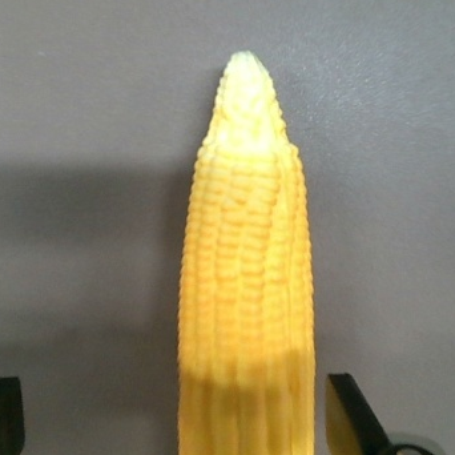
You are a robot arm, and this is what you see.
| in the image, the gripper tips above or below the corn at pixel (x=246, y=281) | below |
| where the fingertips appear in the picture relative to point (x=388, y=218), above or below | below |
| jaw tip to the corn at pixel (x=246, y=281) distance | 4.5 centimetres |
